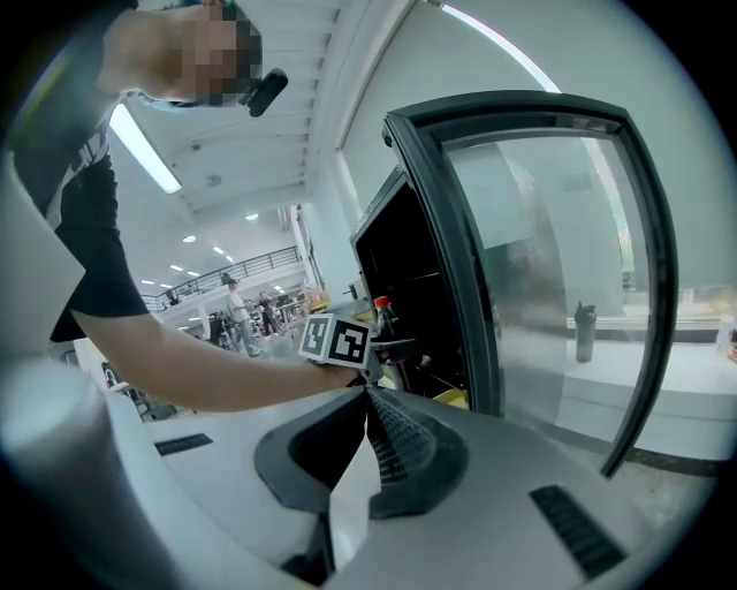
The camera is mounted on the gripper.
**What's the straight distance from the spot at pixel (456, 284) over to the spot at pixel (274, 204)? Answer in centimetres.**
My estimate is 324.2 cm.

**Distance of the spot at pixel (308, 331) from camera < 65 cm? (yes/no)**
yes

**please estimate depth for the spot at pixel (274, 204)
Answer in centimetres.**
It's 248.0 cm away.

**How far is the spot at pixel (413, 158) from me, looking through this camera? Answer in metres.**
Its depth is about 0.124 m.

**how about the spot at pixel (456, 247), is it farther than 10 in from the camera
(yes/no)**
no

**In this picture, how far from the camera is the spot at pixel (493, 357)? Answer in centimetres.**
13.8 cm.

